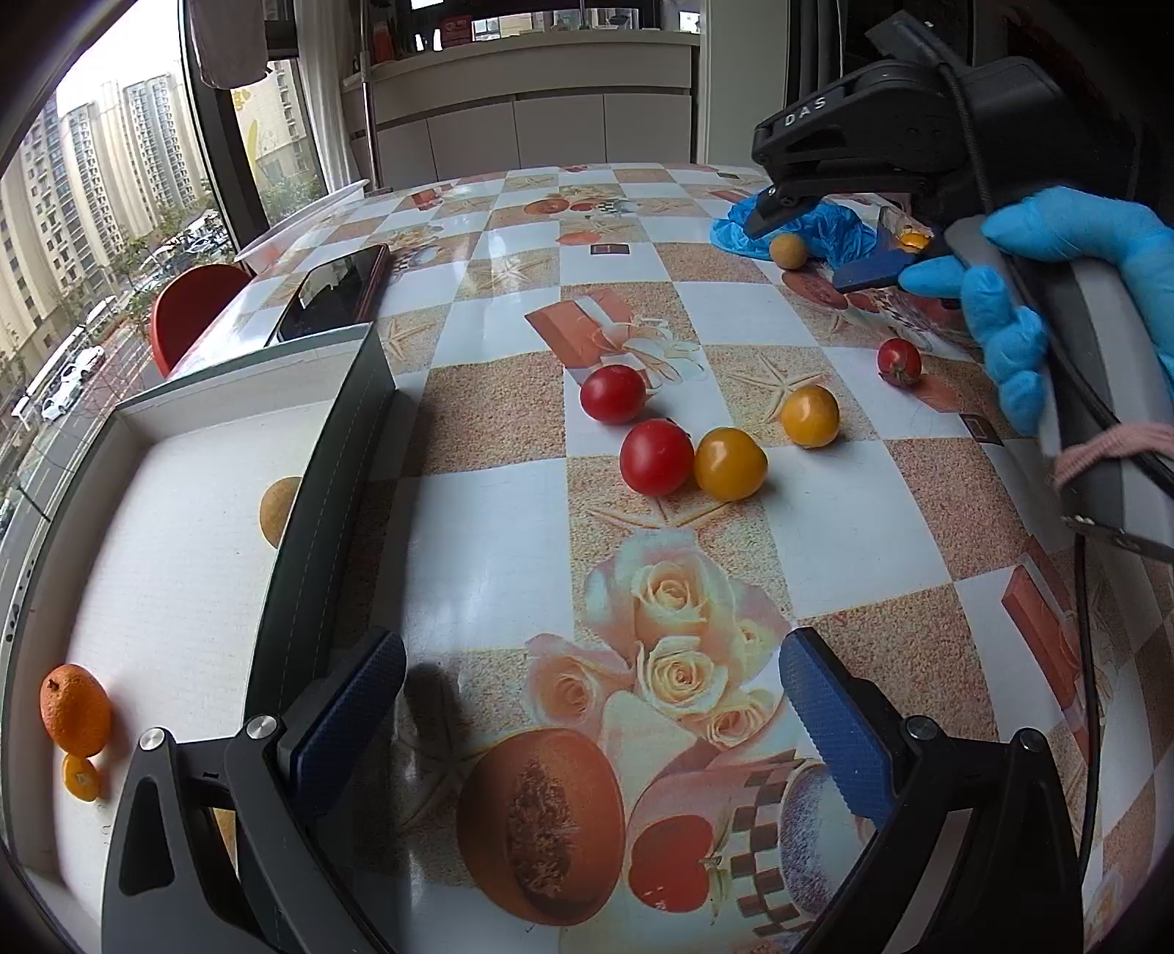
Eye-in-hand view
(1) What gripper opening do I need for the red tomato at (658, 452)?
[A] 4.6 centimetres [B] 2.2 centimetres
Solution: [B]
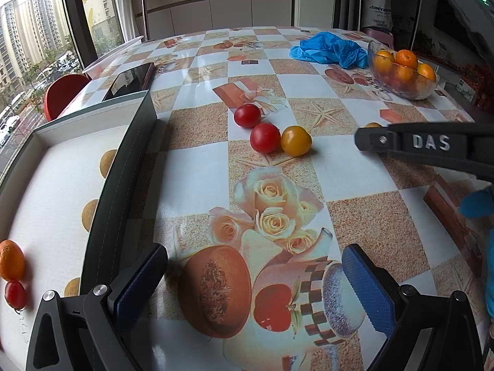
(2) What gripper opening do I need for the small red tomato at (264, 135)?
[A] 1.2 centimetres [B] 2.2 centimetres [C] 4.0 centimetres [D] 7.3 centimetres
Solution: [B]
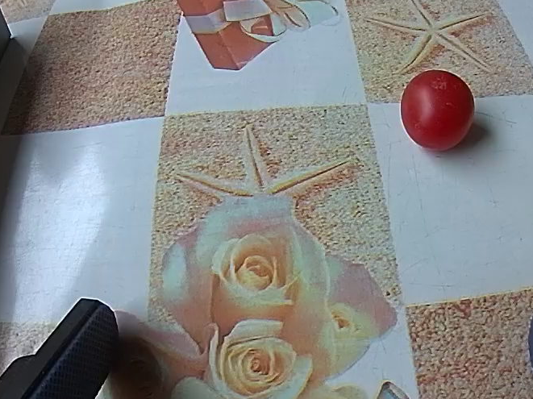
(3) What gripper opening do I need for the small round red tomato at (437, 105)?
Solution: 2.1 centimetres
